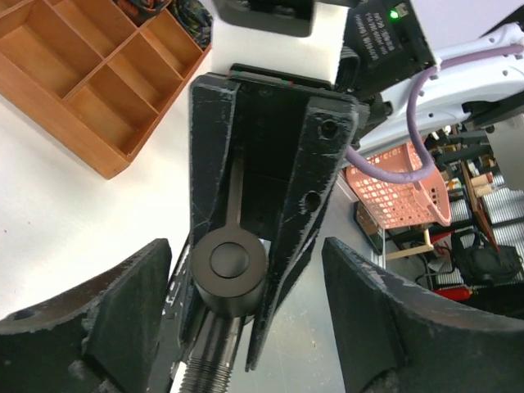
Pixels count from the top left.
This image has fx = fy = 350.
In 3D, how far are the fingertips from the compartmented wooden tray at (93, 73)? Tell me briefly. 32.0 cm in a straight line.
